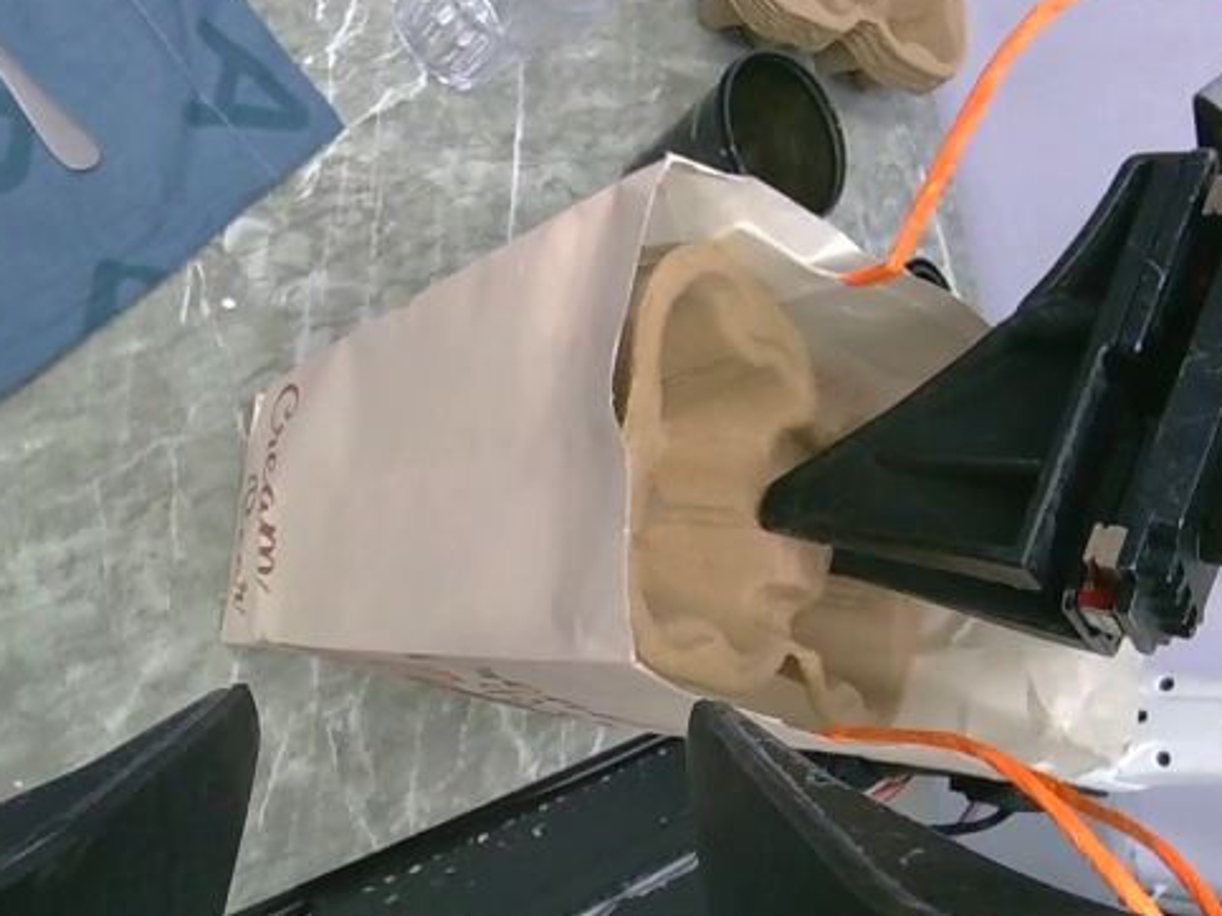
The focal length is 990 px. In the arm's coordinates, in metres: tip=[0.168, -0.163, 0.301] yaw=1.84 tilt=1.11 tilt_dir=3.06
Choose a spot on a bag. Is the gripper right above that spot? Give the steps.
Bag: at (502, 489)
Where the gripper would land: (80, 710)
Offset right in the image ≈ 0.049 m
Offset up in the image ≈ 0.053 m
Image right, in the arm's axes = (cos(yaw), sin(yaw)) = (cos(1.84), sin(1.84)) = (-0.266, 0.964)
Image up, in the arm's axes = (-sin(yaw), cos(yaw)) = (-0.964, -0.266)
Move = offset right × image right + offset up × image up = 0.049 × (-0.266, 0.964) + 0.053 × (-0.964, -0.266) = (-0.064, 0.033) m
Target = tip + move = (0.168, -0.163) + (-0.064, 0.033) = (0.104, -0.130) m
Distance to move = √((-0.064)² + 0.033²) = 0.072 m
Lined up (within 0.02 m)? 0.072 ≥ 0.02, so no
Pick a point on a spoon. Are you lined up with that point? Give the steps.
Spoon: at (64, 135)
Where the gripper would land: (80, 710)
Offset right in the image ≈ -0.022 m
Offset up in the image ≈ 0.232 m
Image right, in the arm's axes = (cos(yaw), sin(yaw)) = (cos(1.84), sin(1.84)) = (-0.266, 0.964)
Image up, in the arm's axes = (-sin(yaw), cos(yaw)) = (-0.964, -0.266)
Move = offset right × image right + offset up × image up = -0.022 × (-0.266, 0.964) + 0.232 × (-0.964, -0.266) = (-0.218, -0.083) m
Target = tip + move = (0.168, -0.163) + (-0.218, -0.083) = (-0.050, -0.246) m
Distance to move = √((-0.218)² + (-0.083)²) = 0.233 m
Lined up (within 0.02 m)? 0.233 ≥ 0.02, so no
